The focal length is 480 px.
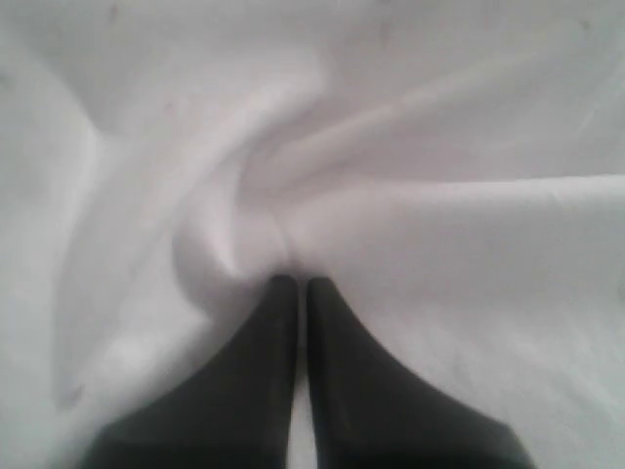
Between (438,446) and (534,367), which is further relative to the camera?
(534,367)

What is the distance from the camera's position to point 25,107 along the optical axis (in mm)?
120

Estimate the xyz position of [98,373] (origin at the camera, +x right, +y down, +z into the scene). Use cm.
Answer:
(-5.1, 3.9, 11.6)

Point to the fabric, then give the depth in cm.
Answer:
(294, 176), 13.7 cm

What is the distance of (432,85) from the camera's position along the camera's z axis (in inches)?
6.00

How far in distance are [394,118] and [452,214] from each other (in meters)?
0.034

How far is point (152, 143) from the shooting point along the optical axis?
12.9cm

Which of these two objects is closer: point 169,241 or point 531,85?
point 169,241

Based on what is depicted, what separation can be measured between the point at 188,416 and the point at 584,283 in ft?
0.446

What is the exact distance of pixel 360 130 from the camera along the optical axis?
0.144m

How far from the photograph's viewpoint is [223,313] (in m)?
0.126

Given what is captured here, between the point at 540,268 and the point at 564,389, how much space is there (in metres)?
0.036

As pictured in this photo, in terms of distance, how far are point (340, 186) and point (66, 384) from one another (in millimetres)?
86

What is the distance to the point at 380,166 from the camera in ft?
0.478

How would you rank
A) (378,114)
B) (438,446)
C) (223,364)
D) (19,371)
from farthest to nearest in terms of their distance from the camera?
(378,114), (19,371), (223,364), (438,446)

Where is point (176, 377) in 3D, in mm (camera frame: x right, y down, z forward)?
(-33, 41, 120)

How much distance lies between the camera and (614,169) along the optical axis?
0.542 ft

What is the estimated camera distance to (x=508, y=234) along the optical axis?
148 mm
